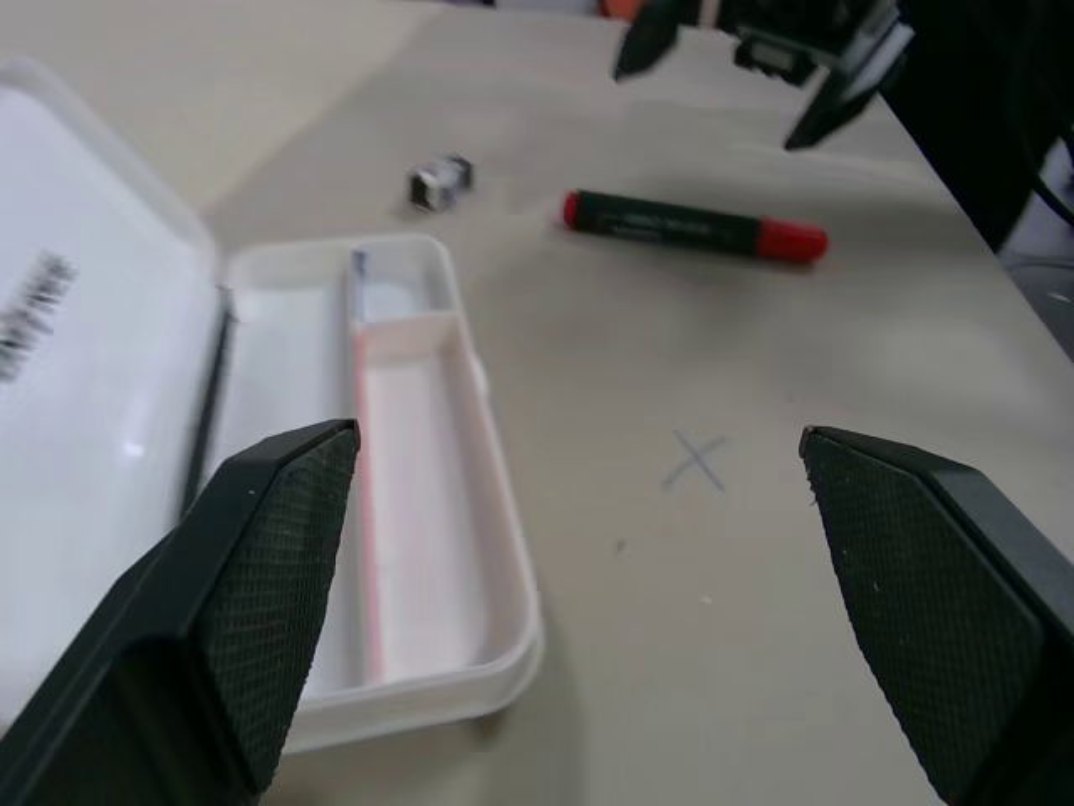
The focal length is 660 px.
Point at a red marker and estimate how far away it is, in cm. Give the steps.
Position in the image: (598, 214)
Edge pixels: (563, 208), (826, 247)
Span in pixels = sqrt((826 - 563)**2 + (247 - 208)**2) = 266 px
Physical span ~ 12.4 cm
Depth = focal length * physical span / span in pixels = 660 * 12.4 / 266 = 30.8 cm
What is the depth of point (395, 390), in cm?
23.2
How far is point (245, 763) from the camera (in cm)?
6.4
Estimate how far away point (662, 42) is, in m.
0.279
